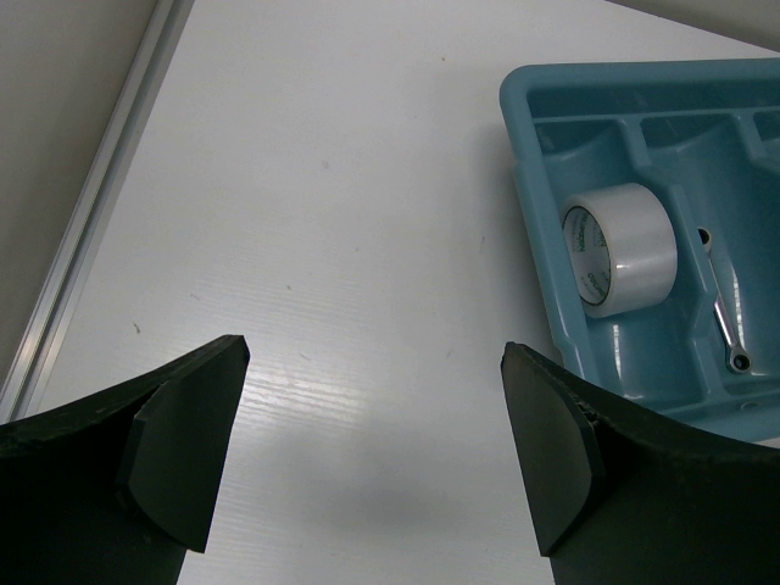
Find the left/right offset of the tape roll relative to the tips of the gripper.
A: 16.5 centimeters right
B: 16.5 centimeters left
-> A: 16.5 centimeters right
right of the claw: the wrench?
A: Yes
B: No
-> A: Yes
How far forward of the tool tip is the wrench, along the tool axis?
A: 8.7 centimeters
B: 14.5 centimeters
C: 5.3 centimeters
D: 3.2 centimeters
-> B: 14.5 centimeters
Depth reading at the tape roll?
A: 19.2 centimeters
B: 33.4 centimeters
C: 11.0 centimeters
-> B: 33.4 centimeters
